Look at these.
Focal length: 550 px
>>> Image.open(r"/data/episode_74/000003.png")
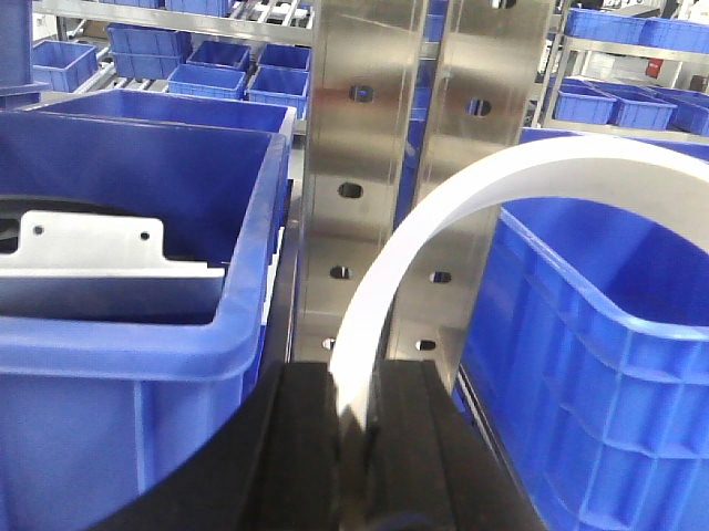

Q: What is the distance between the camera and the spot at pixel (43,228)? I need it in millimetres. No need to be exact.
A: 208 millimeters
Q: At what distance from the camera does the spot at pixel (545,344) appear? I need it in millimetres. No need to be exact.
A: 360 millimeters
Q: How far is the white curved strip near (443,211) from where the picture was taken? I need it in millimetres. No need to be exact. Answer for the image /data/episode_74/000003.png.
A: 129 millimeters
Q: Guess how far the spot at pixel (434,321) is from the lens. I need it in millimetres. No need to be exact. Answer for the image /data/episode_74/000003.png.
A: 361 millimeters
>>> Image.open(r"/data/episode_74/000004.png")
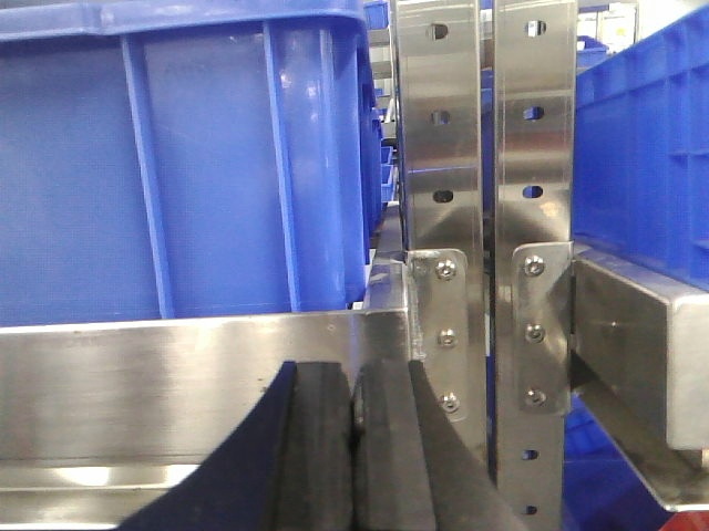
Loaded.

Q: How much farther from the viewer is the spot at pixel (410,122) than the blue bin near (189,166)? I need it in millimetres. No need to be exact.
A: 75 millimeters
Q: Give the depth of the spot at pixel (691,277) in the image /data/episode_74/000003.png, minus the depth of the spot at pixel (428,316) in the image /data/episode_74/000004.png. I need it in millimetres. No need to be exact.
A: 256 millimeters
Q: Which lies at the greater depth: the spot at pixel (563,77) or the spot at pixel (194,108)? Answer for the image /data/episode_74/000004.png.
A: the spot at pixel (563,77)
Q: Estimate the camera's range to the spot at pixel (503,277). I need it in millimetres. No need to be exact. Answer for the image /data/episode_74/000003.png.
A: 408 millimeters
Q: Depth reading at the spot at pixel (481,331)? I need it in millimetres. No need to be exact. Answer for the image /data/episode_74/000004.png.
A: 381 millimeters
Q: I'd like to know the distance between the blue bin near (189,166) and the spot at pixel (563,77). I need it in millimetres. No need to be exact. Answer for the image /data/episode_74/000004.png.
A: 228 millimeters
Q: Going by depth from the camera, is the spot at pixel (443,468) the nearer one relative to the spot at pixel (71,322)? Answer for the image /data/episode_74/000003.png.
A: yes
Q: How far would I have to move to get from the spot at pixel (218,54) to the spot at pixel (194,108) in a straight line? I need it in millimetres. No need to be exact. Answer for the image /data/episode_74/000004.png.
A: 28 millimeters
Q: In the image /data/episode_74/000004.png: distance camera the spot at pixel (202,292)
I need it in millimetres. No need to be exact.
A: 278 millimeters
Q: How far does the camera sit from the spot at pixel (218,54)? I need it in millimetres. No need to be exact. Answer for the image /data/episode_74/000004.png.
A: 255 millimeters
